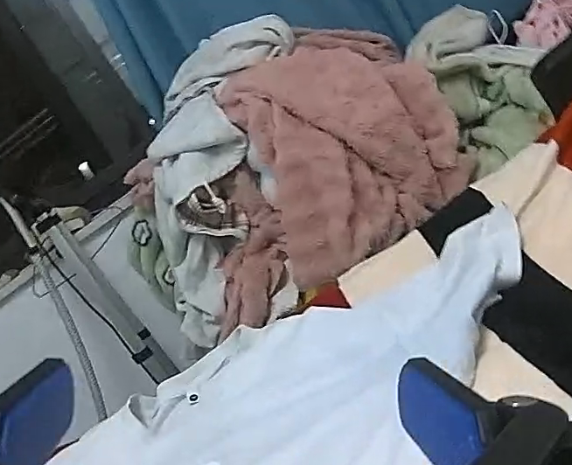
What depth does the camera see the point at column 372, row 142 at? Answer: 128cm, roughly.
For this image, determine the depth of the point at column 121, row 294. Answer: Its depth is about 176cm.
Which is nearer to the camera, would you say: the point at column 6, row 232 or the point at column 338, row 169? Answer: Closer: the point at column 338, row 169
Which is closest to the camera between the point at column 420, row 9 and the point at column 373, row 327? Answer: The point at column 373, row 327 is nearer.
